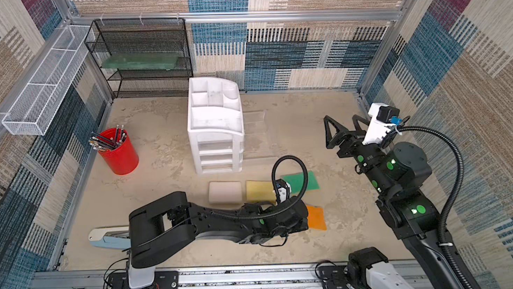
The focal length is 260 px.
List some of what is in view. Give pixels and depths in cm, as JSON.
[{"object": "green board on shelf", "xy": [168, 62], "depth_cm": 95.1}]
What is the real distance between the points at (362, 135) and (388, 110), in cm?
7.5
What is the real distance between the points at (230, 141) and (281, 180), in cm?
19.0
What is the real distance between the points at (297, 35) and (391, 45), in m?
0.376
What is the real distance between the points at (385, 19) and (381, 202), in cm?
79.5
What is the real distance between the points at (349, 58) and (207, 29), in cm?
62.3
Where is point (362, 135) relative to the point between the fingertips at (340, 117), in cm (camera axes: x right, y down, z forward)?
1.0, 3.9, -9.3
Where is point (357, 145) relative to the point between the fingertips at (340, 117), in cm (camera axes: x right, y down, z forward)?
0.4, 6.3, -8.2
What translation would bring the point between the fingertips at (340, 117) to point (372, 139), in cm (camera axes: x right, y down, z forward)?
3.5, 5.0, -8.5
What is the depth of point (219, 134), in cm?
79.4
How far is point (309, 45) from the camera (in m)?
1.096
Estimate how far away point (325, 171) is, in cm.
97.8
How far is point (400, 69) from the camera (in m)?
1.012
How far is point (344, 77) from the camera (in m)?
1.222
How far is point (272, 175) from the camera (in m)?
0.753
